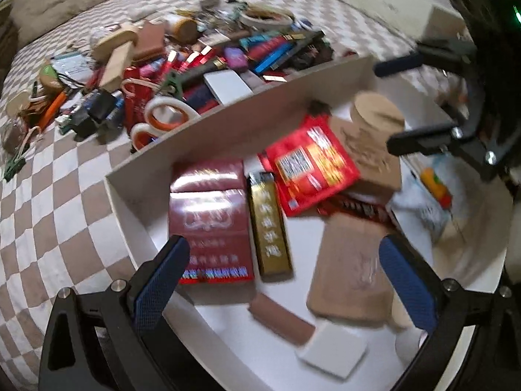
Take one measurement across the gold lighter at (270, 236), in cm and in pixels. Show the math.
Physical size ≈ 8.4 cm
Edges: (259, 172), (278, 281)
Size in the image = √((278 - 259)² + (281 - 172)²) = 111 px
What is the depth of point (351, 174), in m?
0.168
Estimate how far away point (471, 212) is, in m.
0.198
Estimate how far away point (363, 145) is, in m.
0.198
